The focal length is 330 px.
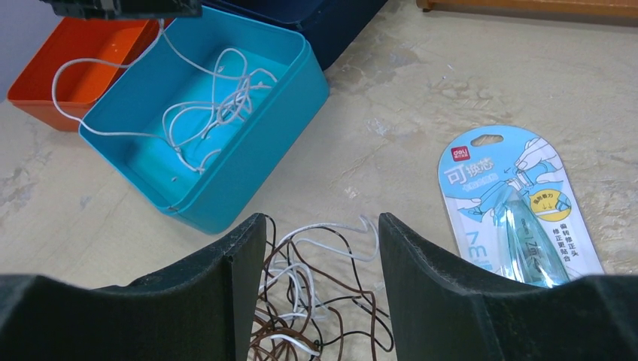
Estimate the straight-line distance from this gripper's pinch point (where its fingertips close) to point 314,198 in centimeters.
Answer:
12.0

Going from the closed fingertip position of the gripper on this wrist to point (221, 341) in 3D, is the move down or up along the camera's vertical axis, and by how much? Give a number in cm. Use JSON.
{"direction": "down", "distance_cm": 2.6}

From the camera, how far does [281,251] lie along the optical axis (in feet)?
0.847

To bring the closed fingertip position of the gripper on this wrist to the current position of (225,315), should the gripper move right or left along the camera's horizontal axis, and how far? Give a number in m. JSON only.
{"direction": "left", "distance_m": 0.025}

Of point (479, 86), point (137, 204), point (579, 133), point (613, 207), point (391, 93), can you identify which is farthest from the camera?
point (137, 204)

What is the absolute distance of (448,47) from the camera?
29.2 centimetres

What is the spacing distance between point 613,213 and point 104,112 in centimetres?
43.4

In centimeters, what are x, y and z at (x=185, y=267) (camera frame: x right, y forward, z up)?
(-3.7, 8.5, -2.1)

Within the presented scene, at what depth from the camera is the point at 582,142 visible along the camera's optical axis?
0.729ft

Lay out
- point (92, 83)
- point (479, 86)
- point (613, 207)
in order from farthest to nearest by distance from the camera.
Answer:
point (92, 83) > point (479, 86) > point (613, 207)

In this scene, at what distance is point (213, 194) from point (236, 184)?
0.072 feet

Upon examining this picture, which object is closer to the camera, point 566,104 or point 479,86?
point 566,104

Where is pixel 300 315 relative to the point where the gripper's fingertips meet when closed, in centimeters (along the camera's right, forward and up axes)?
(-1.5, 6.4, -7.0)

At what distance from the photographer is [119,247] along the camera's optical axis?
314mm

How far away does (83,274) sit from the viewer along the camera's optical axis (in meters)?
0.314

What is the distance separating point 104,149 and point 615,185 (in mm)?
428

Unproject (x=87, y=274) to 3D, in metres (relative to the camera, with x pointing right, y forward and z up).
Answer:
(-0.229, 0.312, -0.086)

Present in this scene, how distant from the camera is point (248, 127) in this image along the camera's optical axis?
25.2 centimetres

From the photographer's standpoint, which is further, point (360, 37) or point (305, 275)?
point (360, 37)

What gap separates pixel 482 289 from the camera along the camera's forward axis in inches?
2.52

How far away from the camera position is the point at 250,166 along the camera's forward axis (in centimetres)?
27.1

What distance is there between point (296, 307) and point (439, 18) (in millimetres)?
289

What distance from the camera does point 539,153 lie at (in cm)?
22.5

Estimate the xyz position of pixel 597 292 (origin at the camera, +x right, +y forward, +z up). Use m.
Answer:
(0.029, 0.034, -0.011)

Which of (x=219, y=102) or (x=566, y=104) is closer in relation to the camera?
(x=566, y=104)

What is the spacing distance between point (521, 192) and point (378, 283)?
4.53 inches

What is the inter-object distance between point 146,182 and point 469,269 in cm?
33.7
